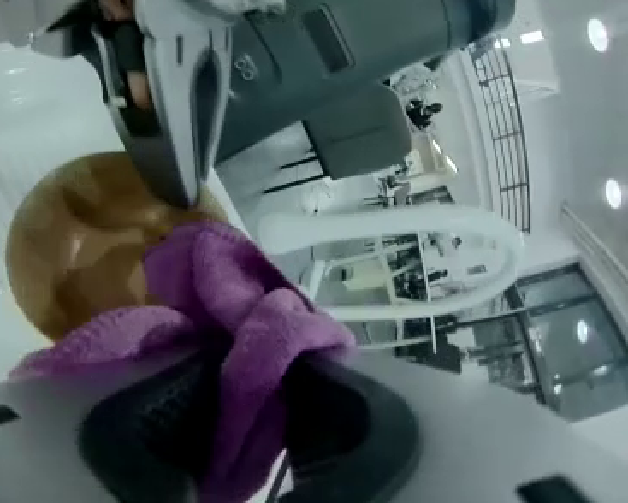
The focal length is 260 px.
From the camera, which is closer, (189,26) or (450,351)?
(189,26)

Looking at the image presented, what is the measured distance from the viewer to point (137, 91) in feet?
0.25

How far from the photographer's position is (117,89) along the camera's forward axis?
0.07 m

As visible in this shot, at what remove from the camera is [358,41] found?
0.36 meters

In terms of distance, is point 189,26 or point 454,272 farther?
point 454,272

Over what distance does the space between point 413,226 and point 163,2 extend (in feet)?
0.49

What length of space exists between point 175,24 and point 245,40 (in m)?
0.43

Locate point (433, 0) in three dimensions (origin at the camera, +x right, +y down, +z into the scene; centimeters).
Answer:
(22.1, -38.5, 29.4)

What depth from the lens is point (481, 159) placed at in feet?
16.46

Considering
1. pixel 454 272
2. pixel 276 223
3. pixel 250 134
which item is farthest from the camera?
pixel 454 272

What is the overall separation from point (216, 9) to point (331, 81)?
16.83 inches

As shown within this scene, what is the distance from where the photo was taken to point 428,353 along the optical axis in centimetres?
233.5

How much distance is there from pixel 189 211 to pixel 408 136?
1.05 metres

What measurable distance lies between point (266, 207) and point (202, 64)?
4.694 ft

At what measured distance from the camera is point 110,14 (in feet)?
0.17

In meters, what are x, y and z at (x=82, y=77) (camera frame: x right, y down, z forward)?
(-0.277, -0.209, 0.187)

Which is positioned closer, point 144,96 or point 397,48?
point 144,96

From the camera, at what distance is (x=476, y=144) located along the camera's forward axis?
15.843ft

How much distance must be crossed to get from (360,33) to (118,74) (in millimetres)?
440

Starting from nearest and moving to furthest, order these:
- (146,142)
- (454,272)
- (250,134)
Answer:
(146,142)
(250,134)
(454,272)

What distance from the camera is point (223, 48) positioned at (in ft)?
0.36

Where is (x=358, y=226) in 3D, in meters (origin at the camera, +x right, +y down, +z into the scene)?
(0.025, -0.014, 0.146)

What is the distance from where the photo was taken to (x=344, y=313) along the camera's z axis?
32.3 cm
